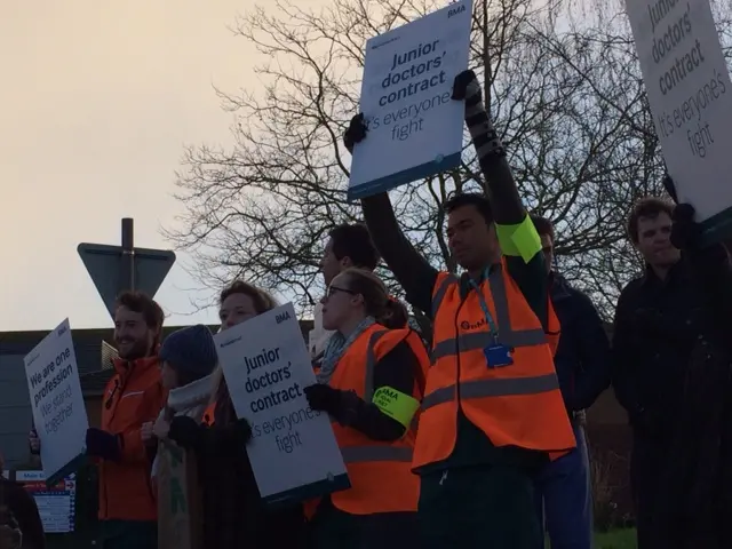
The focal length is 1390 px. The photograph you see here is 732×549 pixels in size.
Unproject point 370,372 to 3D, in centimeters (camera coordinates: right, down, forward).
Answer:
(2, 41, 585)

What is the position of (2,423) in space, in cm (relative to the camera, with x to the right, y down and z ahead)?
(-866, 356, 3312)

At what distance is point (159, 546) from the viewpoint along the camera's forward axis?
6.38m

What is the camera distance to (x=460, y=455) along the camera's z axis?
498 cm

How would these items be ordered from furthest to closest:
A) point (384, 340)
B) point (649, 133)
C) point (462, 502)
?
point (649, 133) → point (384, 340) → point (462, 502)

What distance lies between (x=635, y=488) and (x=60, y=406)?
10.6ft

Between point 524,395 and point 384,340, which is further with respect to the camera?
point 384,340

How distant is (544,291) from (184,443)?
1967 mm

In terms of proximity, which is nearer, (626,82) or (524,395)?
(524,395)

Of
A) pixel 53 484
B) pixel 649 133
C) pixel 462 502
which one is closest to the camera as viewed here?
pixel 462 502

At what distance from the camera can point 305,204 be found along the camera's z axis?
23578mm

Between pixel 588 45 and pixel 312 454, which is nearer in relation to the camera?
pixel 312 454

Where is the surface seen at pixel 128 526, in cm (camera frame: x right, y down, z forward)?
(-119, 126, 694)

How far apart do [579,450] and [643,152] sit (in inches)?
620

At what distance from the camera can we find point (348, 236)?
6734 mm

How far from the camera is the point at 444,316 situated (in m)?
5.31

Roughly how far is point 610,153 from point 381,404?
1651 cm

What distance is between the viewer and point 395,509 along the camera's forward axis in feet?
18.9

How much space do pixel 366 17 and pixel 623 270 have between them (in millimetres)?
6287

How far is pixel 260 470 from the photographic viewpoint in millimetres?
6094

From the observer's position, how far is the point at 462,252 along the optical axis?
532cm

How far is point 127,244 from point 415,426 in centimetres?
518

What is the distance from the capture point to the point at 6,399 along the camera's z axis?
32344 mm
